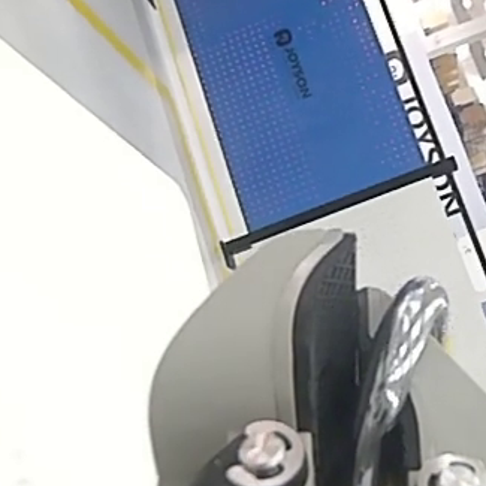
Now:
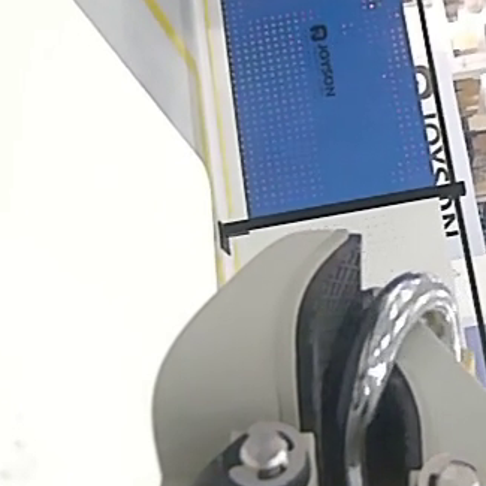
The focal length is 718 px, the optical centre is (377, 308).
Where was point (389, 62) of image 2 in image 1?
[359, 53]
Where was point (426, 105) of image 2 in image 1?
[404, 90]
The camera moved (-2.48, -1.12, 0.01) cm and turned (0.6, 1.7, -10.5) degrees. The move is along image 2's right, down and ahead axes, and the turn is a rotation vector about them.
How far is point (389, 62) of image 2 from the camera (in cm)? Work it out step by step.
Same point in image 1: (359, 53)
Lens distortion: small
Without the rotation = (359, 53) rotated by (-0.6, -1.7, 10.5) degrees = (384, 60)
Parallax in x = 384 − 389 = -5 px, too small to triangulate
Estimated depth ≈ 341.4 cm
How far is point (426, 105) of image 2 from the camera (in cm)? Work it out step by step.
Same point in image 1: (404, 90)
Lens distortion: small
Without the rotation = (404, 90) rotated by (-0.6, -1.7, 10.5) degrees = (421, 105)
Parallax in x = 421 − 426 = -5 px, too small to triangulate
Estimated depth ≈ 337.5 cm
